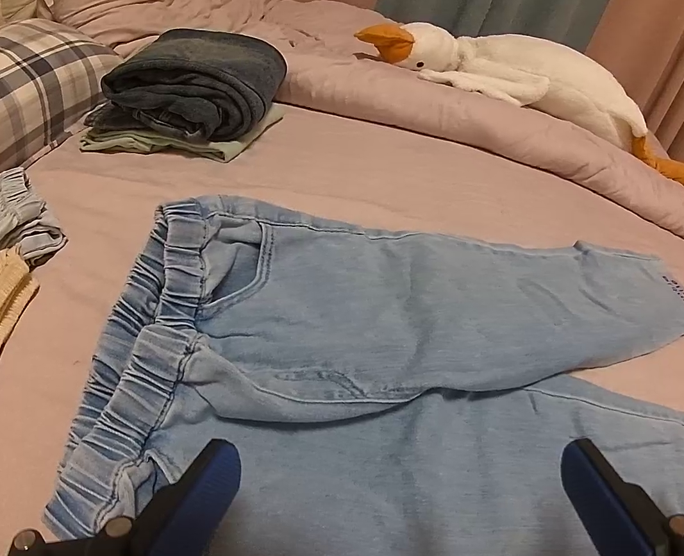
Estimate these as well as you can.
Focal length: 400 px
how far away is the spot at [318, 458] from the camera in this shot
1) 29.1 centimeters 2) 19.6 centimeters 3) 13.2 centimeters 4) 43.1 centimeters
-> 2
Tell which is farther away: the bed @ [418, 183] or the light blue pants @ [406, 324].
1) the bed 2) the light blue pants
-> 1
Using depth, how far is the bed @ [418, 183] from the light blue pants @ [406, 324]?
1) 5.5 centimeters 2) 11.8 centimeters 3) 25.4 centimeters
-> 3
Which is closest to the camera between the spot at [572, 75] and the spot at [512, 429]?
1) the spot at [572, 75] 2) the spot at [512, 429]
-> 2
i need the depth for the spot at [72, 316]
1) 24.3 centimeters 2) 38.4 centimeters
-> 1
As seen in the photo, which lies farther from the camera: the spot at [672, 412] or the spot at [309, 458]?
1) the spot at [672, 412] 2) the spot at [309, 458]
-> 1
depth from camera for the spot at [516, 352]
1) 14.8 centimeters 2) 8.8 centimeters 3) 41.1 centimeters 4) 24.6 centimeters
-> 4
